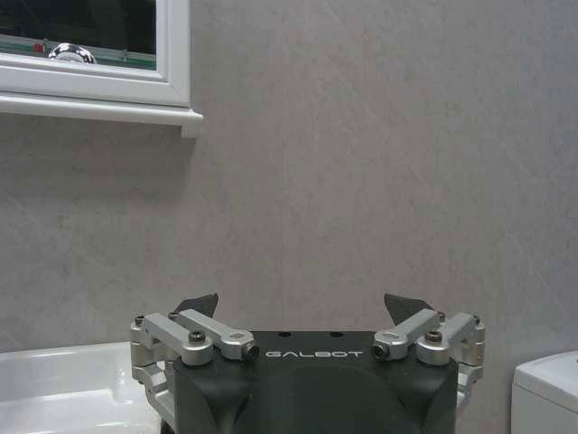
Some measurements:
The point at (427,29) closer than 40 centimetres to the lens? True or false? false
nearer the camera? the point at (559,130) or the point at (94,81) point at (94,81)
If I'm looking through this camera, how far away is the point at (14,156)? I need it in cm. 55.8
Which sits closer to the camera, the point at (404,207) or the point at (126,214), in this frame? point at (126,214)
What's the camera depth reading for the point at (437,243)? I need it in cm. 81.0
